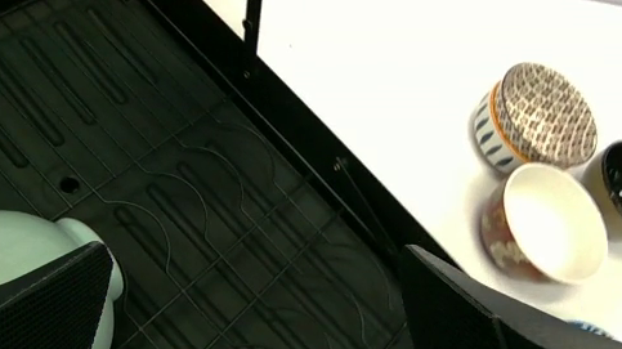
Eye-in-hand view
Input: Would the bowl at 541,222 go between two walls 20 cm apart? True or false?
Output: True.
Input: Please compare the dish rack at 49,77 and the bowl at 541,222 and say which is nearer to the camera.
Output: dish rack
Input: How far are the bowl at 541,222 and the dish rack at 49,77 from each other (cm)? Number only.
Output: 47.3
